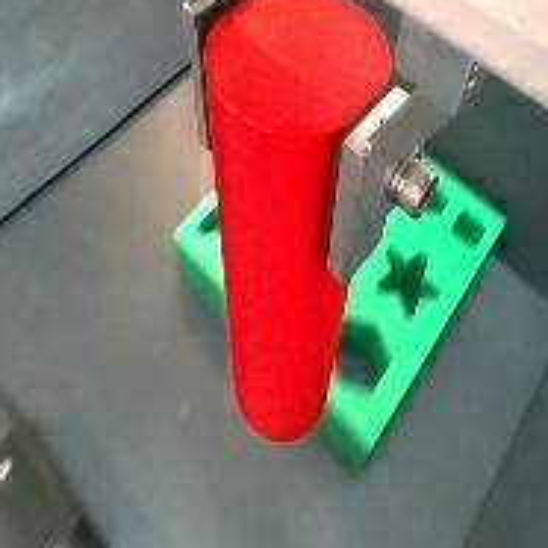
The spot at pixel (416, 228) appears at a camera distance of 44 centimetres.
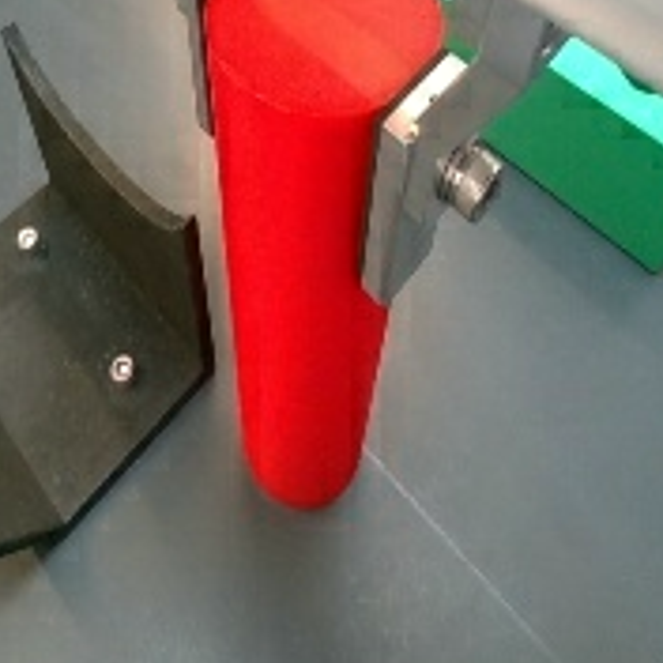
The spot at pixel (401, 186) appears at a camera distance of 11 centimetres.
